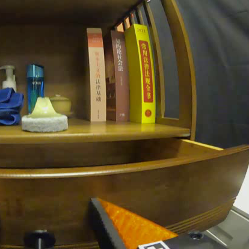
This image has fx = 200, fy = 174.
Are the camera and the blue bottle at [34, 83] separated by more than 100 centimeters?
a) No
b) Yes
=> a)
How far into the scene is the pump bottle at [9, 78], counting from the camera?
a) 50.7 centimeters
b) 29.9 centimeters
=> a)
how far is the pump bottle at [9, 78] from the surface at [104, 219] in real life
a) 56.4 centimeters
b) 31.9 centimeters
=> a)
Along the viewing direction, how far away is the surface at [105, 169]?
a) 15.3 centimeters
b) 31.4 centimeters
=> a)
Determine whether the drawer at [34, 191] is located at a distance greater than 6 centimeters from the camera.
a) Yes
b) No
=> a)
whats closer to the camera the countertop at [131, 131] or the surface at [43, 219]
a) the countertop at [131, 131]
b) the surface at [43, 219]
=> b)
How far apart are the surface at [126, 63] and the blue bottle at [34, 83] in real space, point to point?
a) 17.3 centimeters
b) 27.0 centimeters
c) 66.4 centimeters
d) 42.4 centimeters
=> b)
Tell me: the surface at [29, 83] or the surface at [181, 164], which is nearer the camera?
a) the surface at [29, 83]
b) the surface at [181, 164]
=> b)
